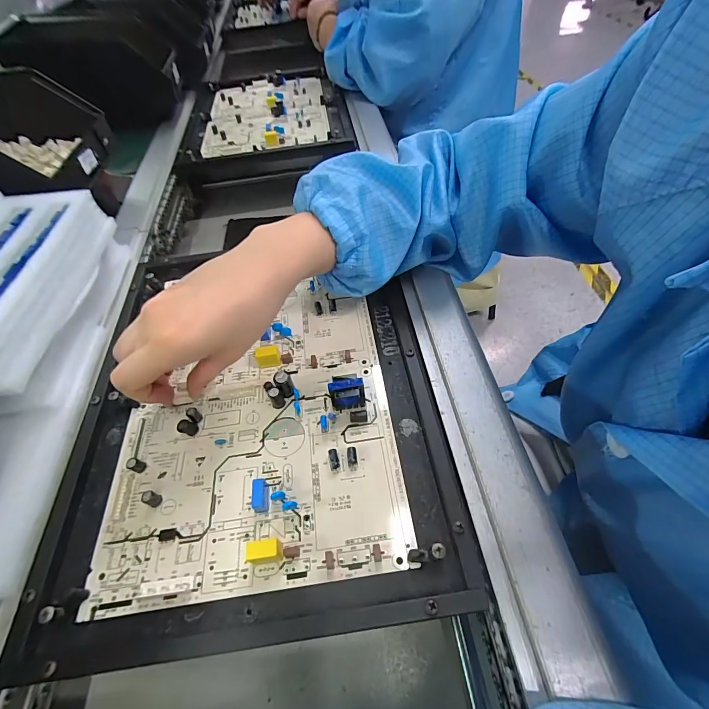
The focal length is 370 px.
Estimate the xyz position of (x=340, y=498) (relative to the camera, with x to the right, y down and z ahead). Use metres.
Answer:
(-0.009, 0.093, 0.239)

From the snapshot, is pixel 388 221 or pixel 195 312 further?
pixel 388 221

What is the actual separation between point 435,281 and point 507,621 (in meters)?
0.25

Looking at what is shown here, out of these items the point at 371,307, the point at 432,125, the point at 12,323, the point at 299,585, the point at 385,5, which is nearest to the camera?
the point at 299,585

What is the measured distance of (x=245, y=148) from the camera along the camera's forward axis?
54.9 centimetres

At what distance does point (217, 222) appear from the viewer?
2.025ft

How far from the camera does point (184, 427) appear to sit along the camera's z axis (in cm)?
26.6

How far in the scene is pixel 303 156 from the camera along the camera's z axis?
1.758ft

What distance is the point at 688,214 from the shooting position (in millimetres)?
170

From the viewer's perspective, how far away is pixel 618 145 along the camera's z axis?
18.6 cm

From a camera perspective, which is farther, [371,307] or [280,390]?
[371,307]

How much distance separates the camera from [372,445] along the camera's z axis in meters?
0.26

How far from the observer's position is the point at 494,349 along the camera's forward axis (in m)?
1.17

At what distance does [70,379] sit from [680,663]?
438 mm

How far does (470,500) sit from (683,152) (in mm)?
204

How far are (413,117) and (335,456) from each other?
66.3 cm

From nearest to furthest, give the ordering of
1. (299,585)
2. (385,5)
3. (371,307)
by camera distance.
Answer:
(299,585) < (371,307) < (385,5)

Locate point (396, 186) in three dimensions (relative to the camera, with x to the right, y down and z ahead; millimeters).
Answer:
(33, -129, 286)

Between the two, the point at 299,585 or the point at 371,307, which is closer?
the point at 299,585

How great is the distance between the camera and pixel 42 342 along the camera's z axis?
0.26 metres

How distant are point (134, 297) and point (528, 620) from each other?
1.314 feet

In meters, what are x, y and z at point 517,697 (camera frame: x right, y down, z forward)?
(0.079, 0.166, 0.179)

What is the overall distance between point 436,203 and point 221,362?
206 mm
